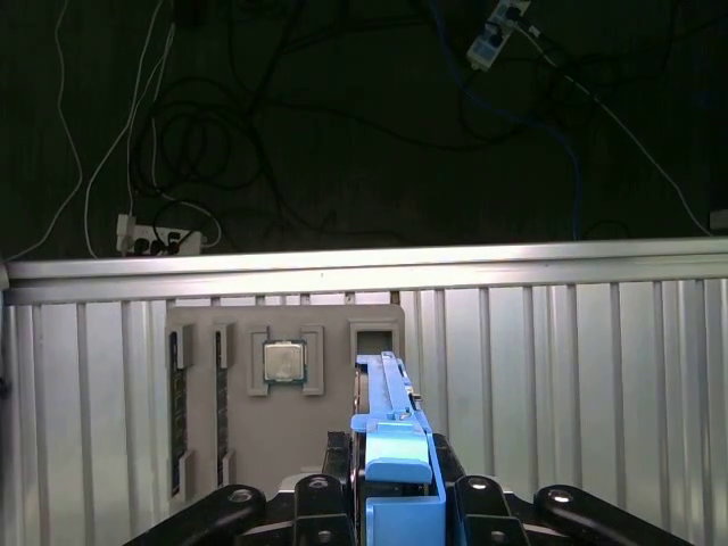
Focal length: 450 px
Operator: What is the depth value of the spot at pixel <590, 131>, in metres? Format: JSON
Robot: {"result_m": 1.24}
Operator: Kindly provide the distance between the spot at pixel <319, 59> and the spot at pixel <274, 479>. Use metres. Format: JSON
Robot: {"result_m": 1.13}
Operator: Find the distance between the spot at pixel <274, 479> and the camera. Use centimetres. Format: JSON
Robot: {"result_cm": 39}
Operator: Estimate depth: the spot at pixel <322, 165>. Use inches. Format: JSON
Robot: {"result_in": 48}
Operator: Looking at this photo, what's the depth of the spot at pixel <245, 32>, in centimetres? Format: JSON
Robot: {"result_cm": 121}
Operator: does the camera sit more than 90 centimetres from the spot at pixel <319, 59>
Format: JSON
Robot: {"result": true}
